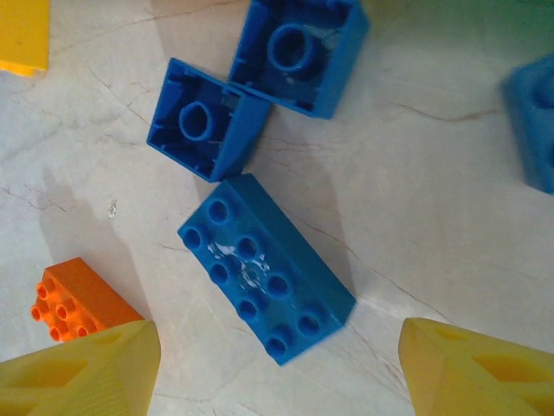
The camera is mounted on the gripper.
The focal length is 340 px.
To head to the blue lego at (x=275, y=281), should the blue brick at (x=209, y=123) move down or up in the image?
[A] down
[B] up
[A]
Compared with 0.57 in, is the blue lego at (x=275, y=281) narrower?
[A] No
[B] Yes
[A]
